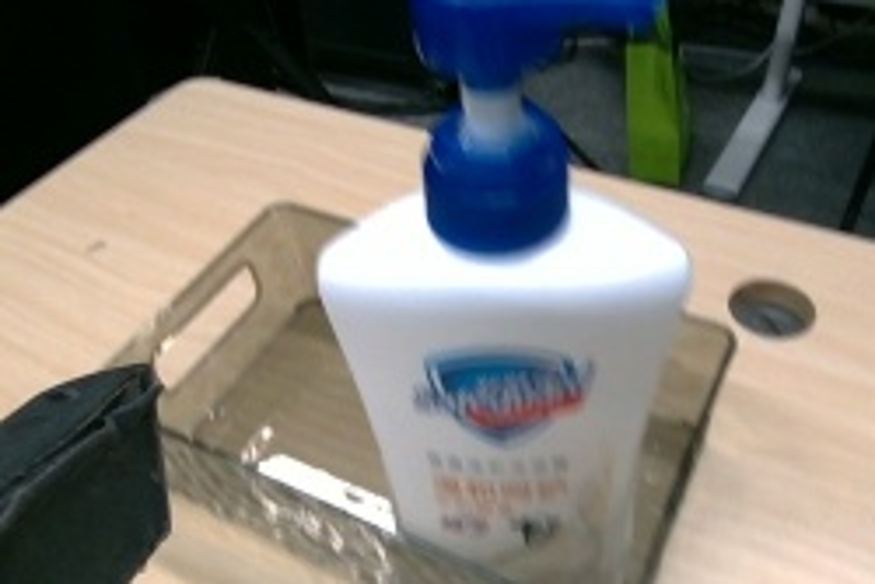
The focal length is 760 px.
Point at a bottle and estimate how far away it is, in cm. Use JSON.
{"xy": [505, 288], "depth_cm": 18.8}
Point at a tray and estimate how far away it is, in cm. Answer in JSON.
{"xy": [267, 438], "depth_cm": 41.8}
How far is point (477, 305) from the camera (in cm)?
19.1
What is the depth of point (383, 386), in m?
0.221
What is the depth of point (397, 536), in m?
0.287
